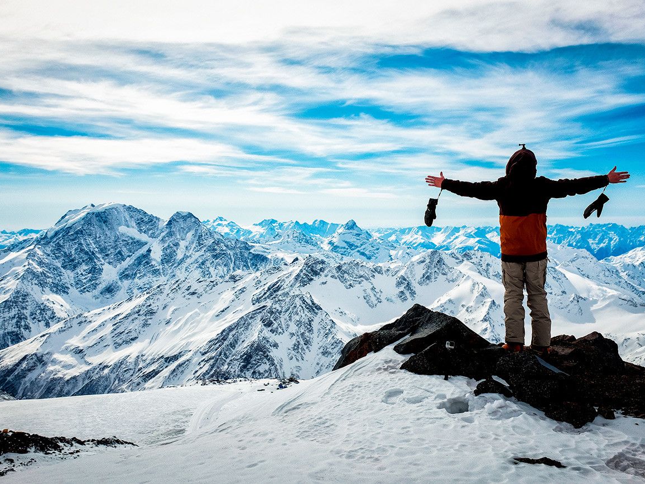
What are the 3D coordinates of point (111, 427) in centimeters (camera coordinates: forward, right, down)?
(2138, -1147, 1012)

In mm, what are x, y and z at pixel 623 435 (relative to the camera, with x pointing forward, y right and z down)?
(8297, 6180, 3970)

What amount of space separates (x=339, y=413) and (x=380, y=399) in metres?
1.31

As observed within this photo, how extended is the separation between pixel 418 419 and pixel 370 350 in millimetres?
6709

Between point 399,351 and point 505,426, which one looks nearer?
point 505,426

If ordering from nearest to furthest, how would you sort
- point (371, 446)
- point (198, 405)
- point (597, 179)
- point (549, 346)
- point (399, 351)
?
point (371, 446) → point (597, 179) → point (549, 346) → point (399, 351) → point (198, 405)

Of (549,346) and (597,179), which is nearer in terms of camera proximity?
(597,179)

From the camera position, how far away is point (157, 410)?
24252 millimetres

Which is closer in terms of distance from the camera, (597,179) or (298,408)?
(597,179)

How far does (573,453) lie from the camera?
7665mm

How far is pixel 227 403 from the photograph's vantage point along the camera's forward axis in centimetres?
2338

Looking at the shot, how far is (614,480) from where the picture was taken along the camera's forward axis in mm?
6630

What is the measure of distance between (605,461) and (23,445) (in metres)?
16.5

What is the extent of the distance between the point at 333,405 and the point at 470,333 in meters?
5.60

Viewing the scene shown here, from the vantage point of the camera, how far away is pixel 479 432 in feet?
28.6

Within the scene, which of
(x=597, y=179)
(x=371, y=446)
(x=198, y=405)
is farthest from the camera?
(x=198, y=405)

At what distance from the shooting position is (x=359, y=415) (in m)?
10.6

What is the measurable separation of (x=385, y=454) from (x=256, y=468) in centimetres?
258

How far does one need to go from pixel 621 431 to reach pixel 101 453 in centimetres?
1442

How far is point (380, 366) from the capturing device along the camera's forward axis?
1408cm

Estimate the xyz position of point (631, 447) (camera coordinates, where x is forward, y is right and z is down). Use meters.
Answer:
(7.81, 5.97, 3.97)

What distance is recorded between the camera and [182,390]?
30411mm

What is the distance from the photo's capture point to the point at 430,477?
6754 mm
